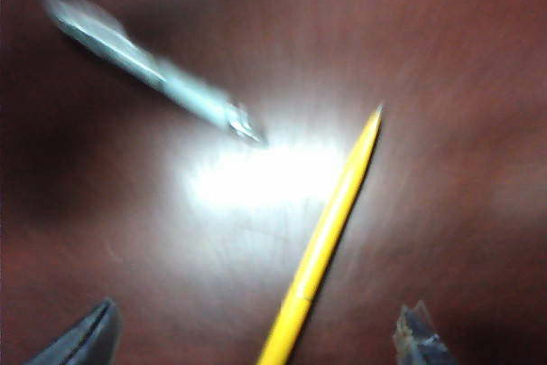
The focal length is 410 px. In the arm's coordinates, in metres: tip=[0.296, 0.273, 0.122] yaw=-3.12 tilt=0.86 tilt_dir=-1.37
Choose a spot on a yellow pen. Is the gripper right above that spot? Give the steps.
Yellow pen: pixel (325, 237)
Going straight down, the gripper lands at: (306, 299)
Error right in the image ≈ 0.007 m
Error up in the image ≈ 0.024 m
Image right, in the arm's axes = (cos(yaw), sin(yaw)) = (cos(-3.12), sin(-3.12)) = (-1.000, -0.022)
Image up, in the arm's axes = (-sin(yaw), cos(yaw)) = (0.022, -1.000)
Move = error right · image right + error up · image up = 0.007 · (-1.000, -0.022) + 0.024 · (0.022, -1.000) = (-0.006, -0.024) m
Target = tip + move = (0.296, 0.273) + (-0.006, -0.024) = (0.290, 0.249) m
Distance to move = √((-0.006)² + (-0.024)²) = 0.025 m
Lined up (within 0.02 m)? 0.025 ≥ 0.02, so no
